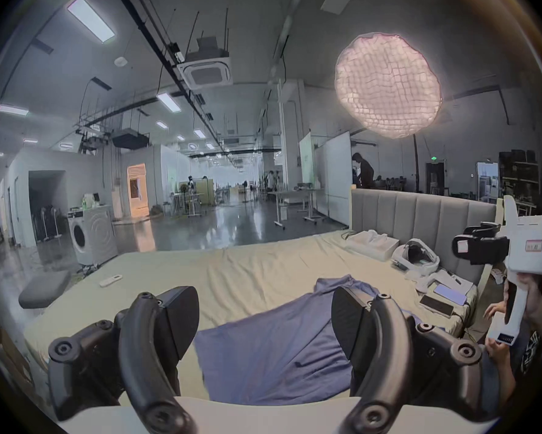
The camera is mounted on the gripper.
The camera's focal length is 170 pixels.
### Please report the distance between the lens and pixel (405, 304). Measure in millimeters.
~458 mm

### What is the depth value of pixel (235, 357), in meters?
~0.354 m

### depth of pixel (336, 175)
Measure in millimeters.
~3427 mm

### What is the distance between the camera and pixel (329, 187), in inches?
~149.3 in

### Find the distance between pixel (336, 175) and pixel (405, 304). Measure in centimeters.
~332.1 cm

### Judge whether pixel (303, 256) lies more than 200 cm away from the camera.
No

